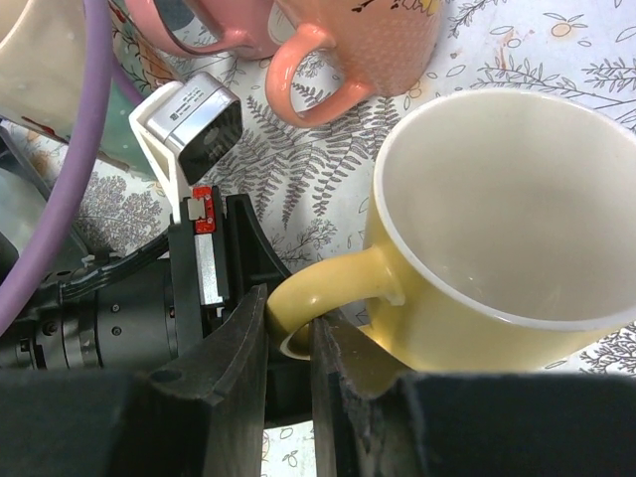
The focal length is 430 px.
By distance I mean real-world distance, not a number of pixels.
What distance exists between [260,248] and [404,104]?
129 millimetres

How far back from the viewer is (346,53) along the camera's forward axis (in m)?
0.205

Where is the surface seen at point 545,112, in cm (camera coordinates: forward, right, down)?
(13.6, 7.0, -3.9)

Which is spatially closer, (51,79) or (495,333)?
(495,333)

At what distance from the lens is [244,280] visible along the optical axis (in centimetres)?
18.2

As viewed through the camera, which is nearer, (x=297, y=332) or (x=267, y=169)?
(x=297, y=332)

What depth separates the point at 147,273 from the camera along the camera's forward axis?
17.2 centimetres

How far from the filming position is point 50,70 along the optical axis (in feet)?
0.613

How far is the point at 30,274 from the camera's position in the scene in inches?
4.35

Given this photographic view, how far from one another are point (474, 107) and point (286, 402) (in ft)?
0.432

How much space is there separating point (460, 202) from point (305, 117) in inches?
3.55

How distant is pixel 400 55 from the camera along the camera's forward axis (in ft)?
0.693

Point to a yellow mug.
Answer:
[502, 318]

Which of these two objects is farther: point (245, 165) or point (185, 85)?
point (245, 165)

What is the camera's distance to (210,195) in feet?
0.579

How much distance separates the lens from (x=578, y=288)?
0.137 m

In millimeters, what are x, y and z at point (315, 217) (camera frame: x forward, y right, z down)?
(255, -2, -13)

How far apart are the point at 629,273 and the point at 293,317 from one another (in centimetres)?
9.2
